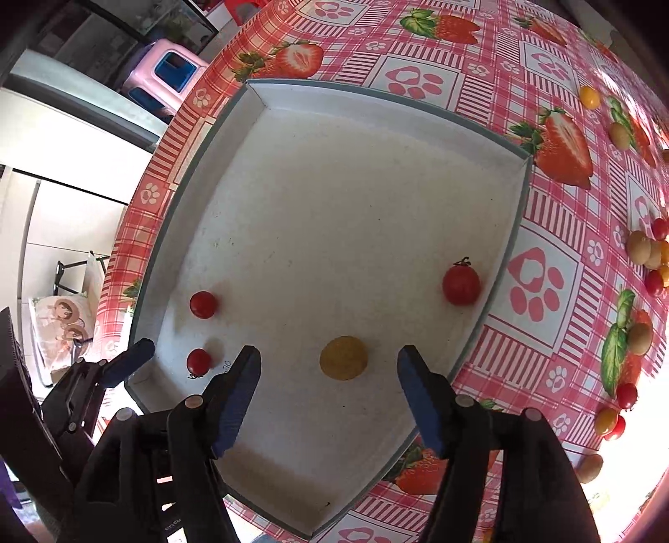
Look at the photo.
The spot at pixel [428, 110] is how far from the camera, in millimeters? Digits only.

114

Quick one: depth of the spot at pixel [372, 206], in millimeters? Digits only.

149

Please estimate how far the spot at pixel [372, 206] lies from the spot at pixel [421, 197]. Measure in millimeters. Digits only.

31

How far does the camera sit from the spot at pixel [287, 386], in millimeters? Digits only.

156

Find the distance between the spot at pixel [135, 328] and the camera. Measure in millimeters. Digits only.

166

closest to cam between the spot at pixel [166, 423] and the spot at pixel [421, 197]?

spot at pixel [166, 423]

